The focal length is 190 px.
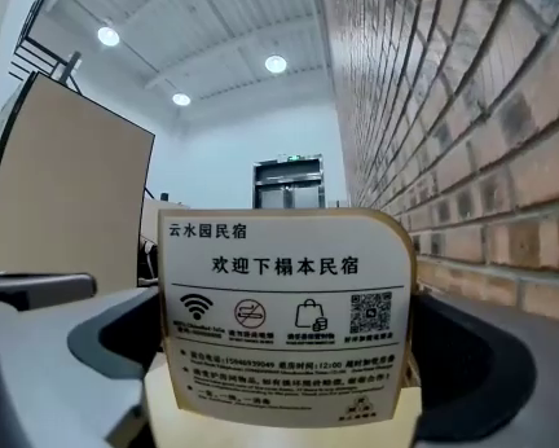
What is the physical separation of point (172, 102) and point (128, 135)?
18.383 ft

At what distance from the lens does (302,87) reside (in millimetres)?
4476

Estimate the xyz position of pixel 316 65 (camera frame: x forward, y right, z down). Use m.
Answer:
(4.151, 0.973, -4.217)

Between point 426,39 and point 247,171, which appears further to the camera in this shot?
point 247,171

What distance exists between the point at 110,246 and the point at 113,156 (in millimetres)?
553

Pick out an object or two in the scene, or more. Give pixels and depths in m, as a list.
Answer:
- card stand (286, 317): 0.084 m

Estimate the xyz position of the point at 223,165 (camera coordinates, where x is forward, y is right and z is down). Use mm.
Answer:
(5073, -1557, -1589)

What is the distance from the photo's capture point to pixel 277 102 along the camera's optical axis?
183.81 inches

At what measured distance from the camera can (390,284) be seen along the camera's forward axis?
0.077 meters

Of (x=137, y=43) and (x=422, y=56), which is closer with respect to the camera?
(x=422, y=56)

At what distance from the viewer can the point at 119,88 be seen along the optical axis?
3.341 m

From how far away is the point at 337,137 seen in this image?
13.944 ft

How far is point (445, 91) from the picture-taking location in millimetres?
205

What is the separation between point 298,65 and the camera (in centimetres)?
417.7

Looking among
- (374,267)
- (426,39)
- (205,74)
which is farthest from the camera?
(205,74)

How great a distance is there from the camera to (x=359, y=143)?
1333 mm

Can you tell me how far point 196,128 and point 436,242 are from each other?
649.2 centimetres

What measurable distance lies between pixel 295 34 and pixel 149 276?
524.4 centimetres
